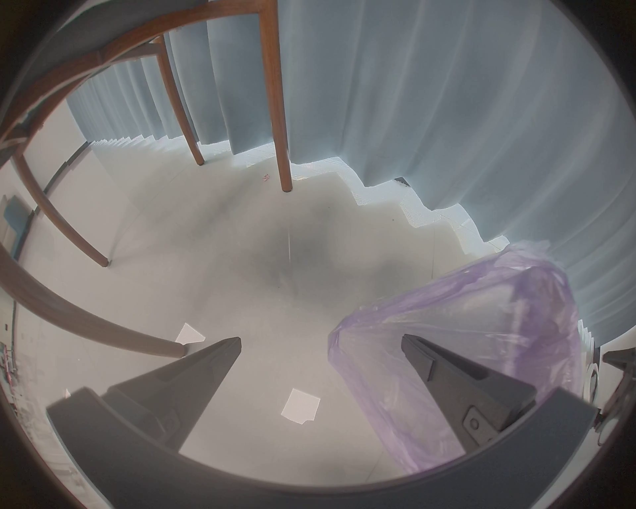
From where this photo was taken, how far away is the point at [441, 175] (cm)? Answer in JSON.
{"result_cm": 31.2}
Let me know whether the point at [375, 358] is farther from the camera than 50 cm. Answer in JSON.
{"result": false}
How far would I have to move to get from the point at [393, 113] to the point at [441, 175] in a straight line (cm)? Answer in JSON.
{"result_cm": 17.5}
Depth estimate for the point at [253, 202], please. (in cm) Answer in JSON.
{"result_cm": 39.7}
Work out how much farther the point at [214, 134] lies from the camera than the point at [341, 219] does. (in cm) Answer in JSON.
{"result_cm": 6.1}
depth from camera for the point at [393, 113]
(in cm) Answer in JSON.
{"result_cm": 24.0}
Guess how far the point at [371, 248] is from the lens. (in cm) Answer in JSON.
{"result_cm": 35.9}
